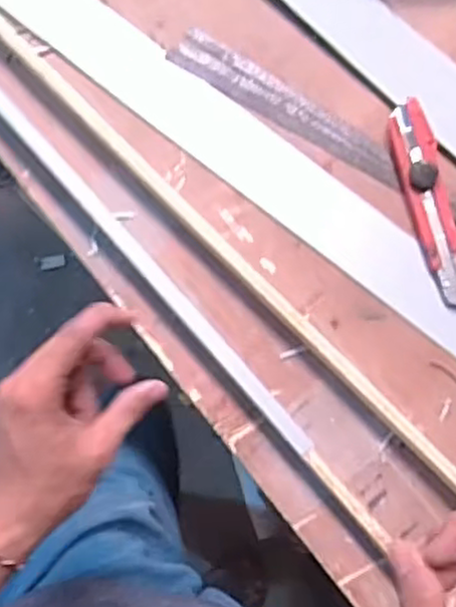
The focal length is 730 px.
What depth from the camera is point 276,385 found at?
54.9 centimetres

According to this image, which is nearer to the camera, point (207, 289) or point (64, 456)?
point (64, 456)

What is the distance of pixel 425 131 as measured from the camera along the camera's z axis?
0.58 meters

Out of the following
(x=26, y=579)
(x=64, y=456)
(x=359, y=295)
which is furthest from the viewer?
(x=359, y=295)

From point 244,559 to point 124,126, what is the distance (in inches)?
38.44

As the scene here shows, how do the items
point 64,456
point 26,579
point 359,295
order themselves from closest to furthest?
point 64,456 → point 26,579 → point 359,295

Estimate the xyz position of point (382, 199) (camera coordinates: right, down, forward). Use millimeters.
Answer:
(120, -82, 576)

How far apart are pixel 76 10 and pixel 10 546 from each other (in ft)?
1.36

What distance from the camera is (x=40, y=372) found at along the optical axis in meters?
0.40

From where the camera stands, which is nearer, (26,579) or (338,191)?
(26,579)

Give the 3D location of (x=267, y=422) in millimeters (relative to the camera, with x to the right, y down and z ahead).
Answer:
(28, 86, 531)

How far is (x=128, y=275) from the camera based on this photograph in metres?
0.55

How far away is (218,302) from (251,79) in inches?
7.41

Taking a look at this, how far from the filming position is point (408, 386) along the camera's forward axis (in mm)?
564

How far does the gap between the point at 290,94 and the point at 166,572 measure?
395mm

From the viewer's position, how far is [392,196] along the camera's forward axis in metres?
0.57

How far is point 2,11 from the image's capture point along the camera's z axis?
1.865ft

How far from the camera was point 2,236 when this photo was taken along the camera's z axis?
1.35 m

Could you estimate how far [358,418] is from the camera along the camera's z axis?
0.55 metres

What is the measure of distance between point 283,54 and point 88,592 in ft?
1.45

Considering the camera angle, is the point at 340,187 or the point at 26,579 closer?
the point at 26,579

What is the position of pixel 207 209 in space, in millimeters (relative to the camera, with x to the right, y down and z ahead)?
(-16, -74, 567)

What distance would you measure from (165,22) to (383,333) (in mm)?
308
